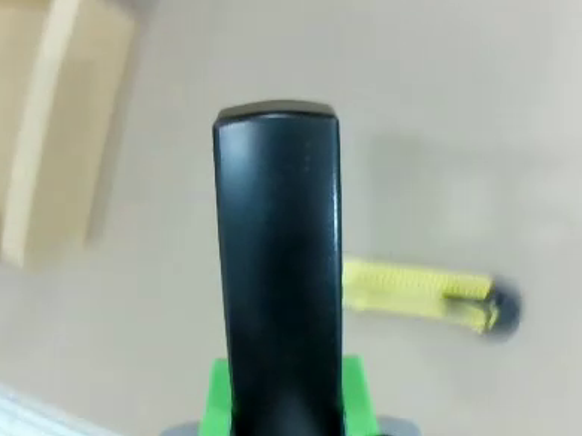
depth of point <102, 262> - 38.6 centimeters
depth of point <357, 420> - 11.6 centimeters
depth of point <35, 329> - 39.8 centimeters
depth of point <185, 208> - 37.5 centimeters
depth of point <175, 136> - 37.1 centimeters
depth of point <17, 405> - 55.6 centimeters
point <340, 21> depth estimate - 35.2 centimeters
